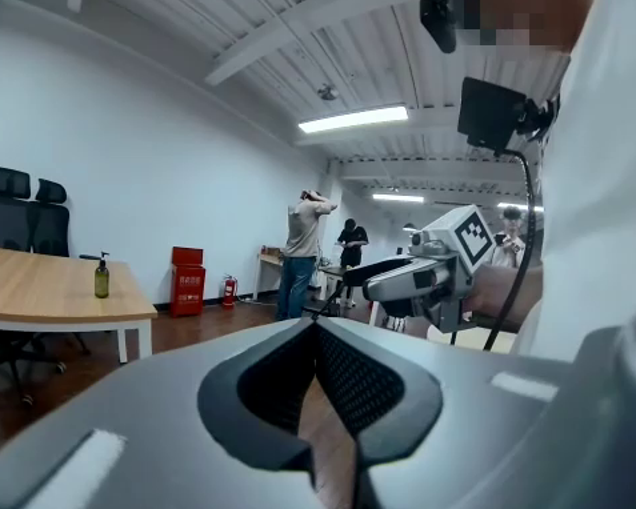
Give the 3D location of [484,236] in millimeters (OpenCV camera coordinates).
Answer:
(189, -15, 188)

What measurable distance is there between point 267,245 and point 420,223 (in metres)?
3.125

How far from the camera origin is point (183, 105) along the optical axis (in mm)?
1239

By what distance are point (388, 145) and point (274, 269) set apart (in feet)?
7.679

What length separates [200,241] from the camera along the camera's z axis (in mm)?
1771

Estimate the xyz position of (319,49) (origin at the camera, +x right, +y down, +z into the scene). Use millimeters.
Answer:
(0, -1521, 1052)

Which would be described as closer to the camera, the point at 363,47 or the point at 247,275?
the point at 363,47

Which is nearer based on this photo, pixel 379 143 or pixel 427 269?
pixel 427 269

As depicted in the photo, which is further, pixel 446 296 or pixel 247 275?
pixel 247 275

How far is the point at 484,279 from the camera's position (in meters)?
0.204

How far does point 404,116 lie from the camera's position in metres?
1.089

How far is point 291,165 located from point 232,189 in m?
0.979

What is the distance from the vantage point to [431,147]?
216.9cm

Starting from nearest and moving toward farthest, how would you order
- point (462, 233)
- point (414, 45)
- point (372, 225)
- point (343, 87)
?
point (462, 233)
point (414, 45)
point (343, 87)
point (372, 225)

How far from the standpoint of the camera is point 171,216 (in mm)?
1483

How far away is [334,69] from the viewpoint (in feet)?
4.084

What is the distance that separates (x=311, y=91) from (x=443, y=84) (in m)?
1.213

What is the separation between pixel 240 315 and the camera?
1993 millimetres

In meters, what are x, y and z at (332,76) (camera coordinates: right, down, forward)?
(0.120, -1.518, 1.326)

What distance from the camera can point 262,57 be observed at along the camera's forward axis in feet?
3.877

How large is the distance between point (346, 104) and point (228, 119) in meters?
1.200

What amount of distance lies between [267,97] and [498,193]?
417.5 cm

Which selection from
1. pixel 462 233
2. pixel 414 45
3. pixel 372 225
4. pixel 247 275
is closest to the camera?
pixel 462 233
